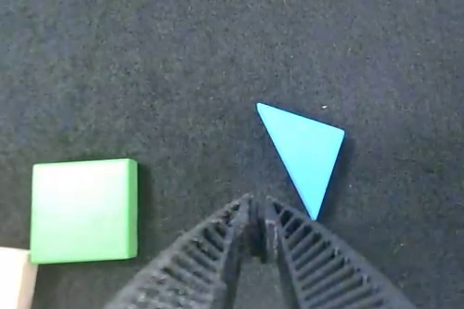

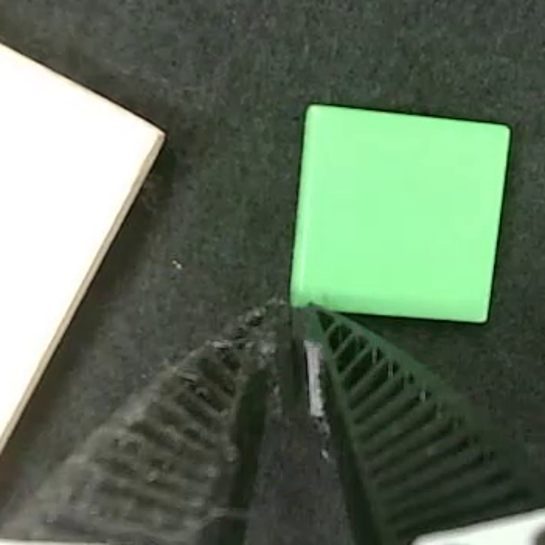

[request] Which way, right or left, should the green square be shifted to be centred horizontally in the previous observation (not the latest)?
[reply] right
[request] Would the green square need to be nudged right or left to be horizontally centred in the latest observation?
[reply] left
